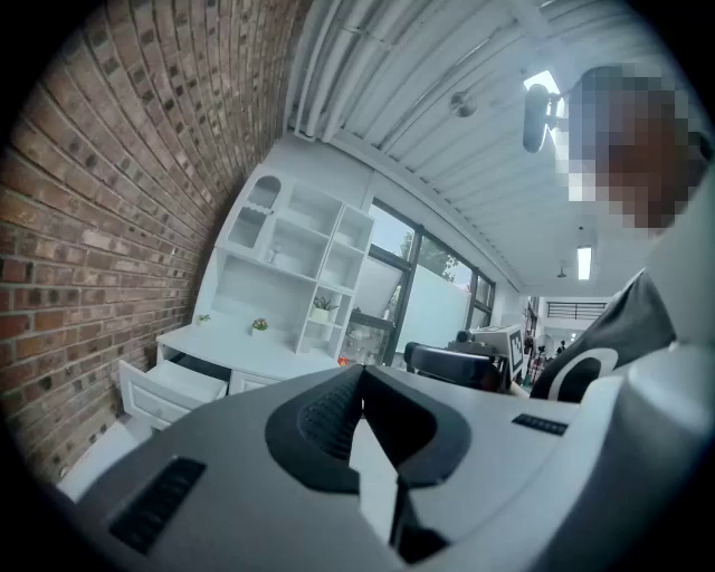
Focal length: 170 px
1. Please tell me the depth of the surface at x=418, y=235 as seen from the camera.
8.0 ft.
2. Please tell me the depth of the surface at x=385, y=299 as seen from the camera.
7.3 ft.
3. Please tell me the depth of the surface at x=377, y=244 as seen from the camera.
7.1 ft.
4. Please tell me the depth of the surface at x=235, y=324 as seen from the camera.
3.6 ft.
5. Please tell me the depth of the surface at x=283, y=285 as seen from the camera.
4.2 ft.
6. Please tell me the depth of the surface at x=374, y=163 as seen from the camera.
5.6 ft.
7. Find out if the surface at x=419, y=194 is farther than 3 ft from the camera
Yes.
